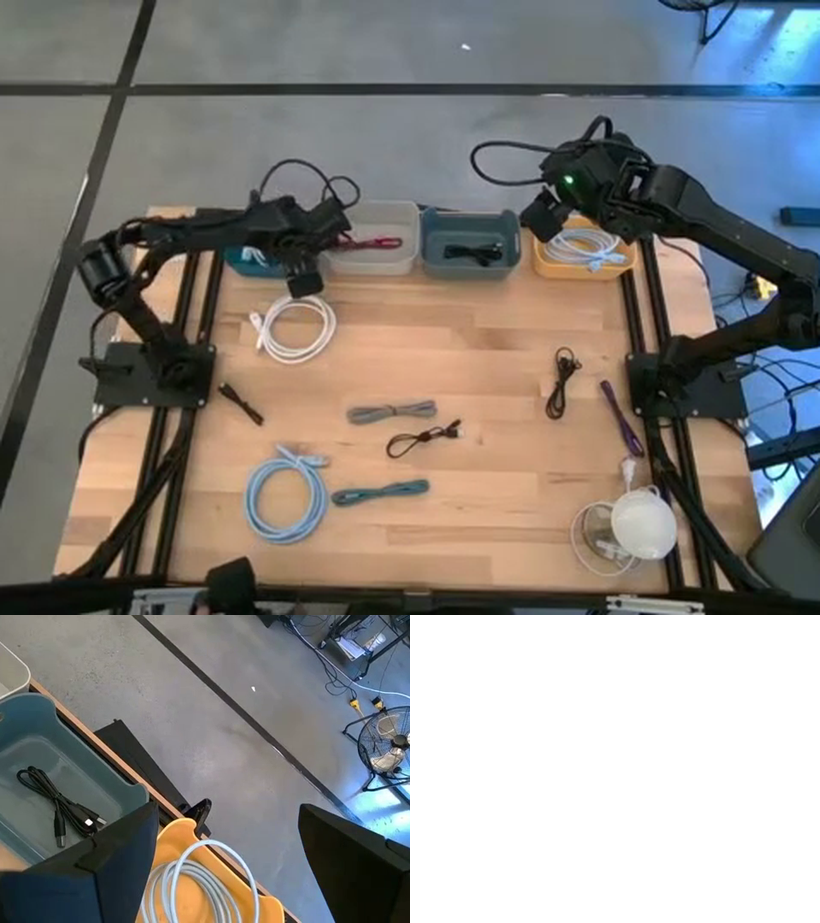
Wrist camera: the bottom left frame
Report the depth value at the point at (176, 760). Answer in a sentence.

In this image, the depth of the point at (176, 760) is roughly 149.0 centimetres.

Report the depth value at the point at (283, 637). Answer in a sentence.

In this image, the depth of the point at (283, 637) is roughly 247.5 centimetres.

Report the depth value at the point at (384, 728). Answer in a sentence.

In this image, the depth of the point at (384, 728) is roughly 207.7 centimetres.

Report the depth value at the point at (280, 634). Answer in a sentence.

In this image, the depth of the point at (280, 634) is roughly 247.3 centimetres.

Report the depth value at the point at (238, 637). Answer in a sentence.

In this image, the depth of the point at (238, 637) is roughly 217.3 centimetres.

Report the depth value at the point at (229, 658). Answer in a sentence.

In this image, the depth of the point at (229, 658) is roughly 202.5 centimetres.

